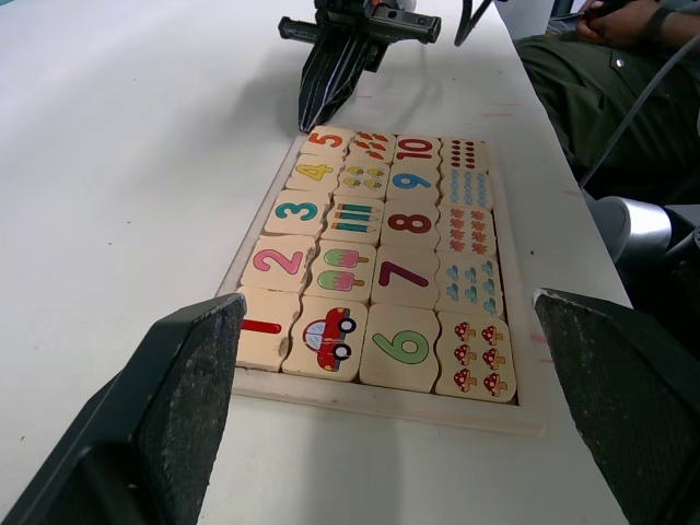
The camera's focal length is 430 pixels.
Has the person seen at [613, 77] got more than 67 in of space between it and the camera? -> No.
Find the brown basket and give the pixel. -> Brown basket not visible.
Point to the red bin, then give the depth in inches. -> Red bin not visible.
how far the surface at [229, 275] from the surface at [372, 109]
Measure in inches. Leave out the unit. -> 7.2
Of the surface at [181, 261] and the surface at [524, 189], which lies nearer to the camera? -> surface at [181, 261]
